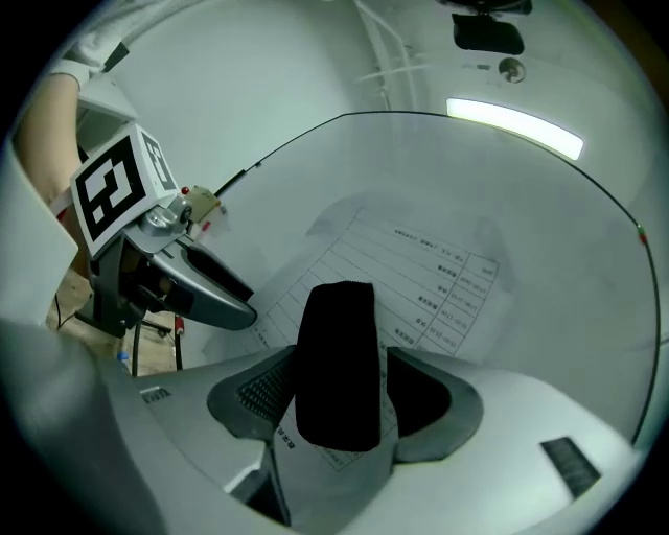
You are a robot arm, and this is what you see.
Prompt: What's the range from the camera to the point at [437, 189], in inches?
Response: 6.5 inches

Prompt: Find the depth of the sheet seen at [418, 273]. I need it in inches.
Response: 4.7 inches

Prompt: distance camera the point at [414, 361]
I need it in inches.
Response: 2.6 inches

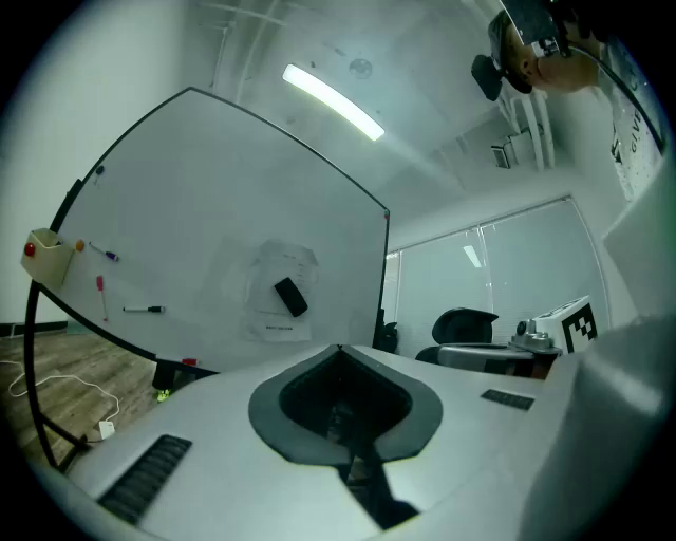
Prompt: What's the range from the camera to the paper seen at [277, 298], in inches?
Response: 18.2 inches

Prompt: Find the depth of the point at [454, 207]. I need it in inches.
Response: 68.5 inches

Prompt: distance camera the point at [399, 292]
I need it in inches.
Response: 85.5 inches

